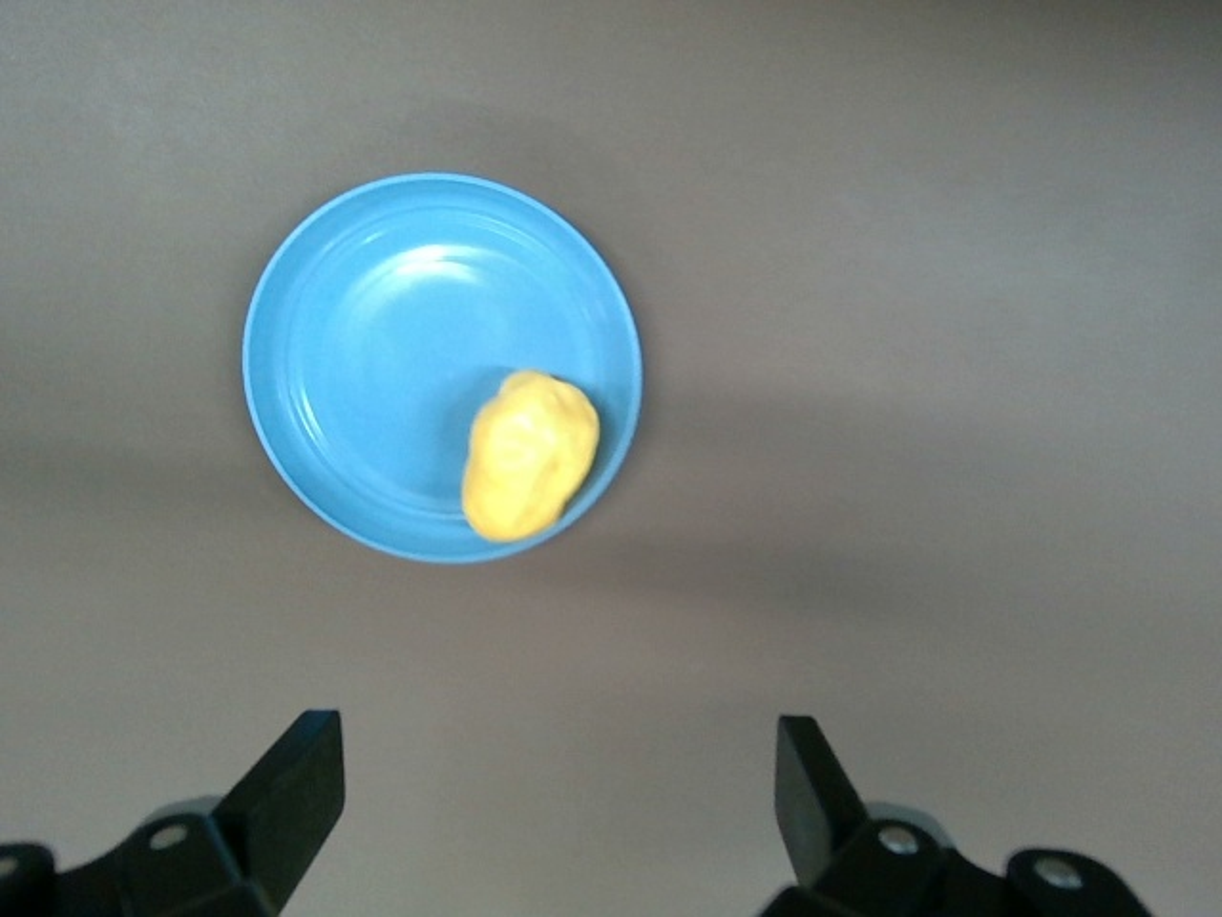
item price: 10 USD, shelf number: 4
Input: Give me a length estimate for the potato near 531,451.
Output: 8.7 centimetres
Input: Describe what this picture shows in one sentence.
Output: A lumpy yellow object sits near the edge of a round blue plate on a plain grayish-brown surface, with two black gripper fingers at the bottom of the view.
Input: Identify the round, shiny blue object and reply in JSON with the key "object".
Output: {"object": "plate"}
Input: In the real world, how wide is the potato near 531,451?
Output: 6.0 centimetres
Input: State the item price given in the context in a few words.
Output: 10 USD
